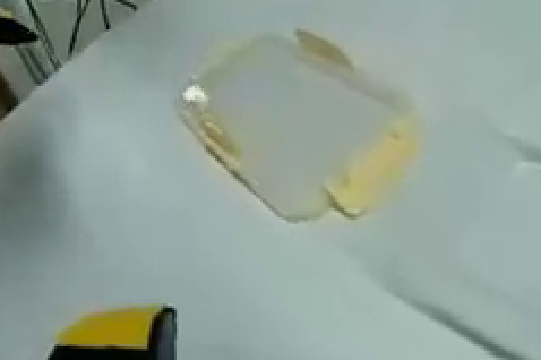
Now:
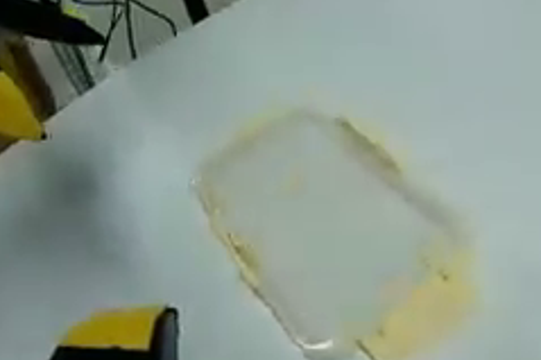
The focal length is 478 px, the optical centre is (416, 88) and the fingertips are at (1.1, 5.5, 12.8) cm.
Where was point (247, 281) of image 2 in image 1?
[229, 168]
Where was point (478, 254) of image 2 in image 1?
[423, 116]
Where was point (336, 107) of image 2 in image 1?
[299, 25]
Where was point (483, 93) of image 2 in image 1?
[425, 5]
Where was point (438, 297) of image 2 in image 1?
[392, 151]
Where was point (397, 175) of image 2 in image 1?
[352, 73]
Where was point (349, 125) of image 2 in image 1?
[312, 37]
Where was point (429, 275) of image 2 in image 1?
[383, 137]
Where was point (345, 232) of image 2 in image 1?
[311, 118]
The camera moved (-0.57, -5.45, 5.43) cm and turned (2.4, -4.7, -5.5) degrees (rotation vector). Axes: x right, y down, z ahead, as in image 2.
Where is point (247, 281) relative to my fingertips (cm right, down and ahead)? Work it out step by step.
In image 1: (229, 168)
Lens distortion: too large to triangulate
Estimated depth ≈ 23.8 cm
Right of the camera ≈ -9.4 cm
Down from the camera ≈ 10.7 cm
Offset = (right, down, depth) - fingertips = (-9.4, 10.7, 23.8) - (1.1, 5.5, 12.8) = (-10.5, 5.2, 11.0) cm
Between the fingers? no
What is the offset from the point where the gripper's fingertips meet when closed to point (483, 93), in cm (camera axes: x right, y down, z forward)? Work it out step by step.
In image 1: (425, 5)
Lens distortion: small
Without the rotation = (425, 5) rotated by (-2.4, 4.7, 5.5) degrees = (471, 28)
Parallax in y = 28 - 93 = -65 px
Pixels from centre = 28 - 88 = -60 px
Depth = (focal length * move down - pixels from centre * move ahead) / parallax = (478 * (-5.45) - (-60) * 5.43) / (-65) = (-2605.1 - (-325.8)) / (-65) = -2279.3 / (-65) = 35.1 cm
Right of the camera = (x - centre x) * depth / focal length = (483 - 416) * 35.1 / 478 = 4.9 cm
Down from the camera = (y - centre y) * depth / focal length = (93 - 88) * 35.1 / 478 = 0.4 cm
Offset = (right, down, depth) - fingertips = (4.9, 0.4, 35.1) - (1.1, 5.5, 12.8) = (3.8, -5.1, 22.3) cm
Between the fingers? no
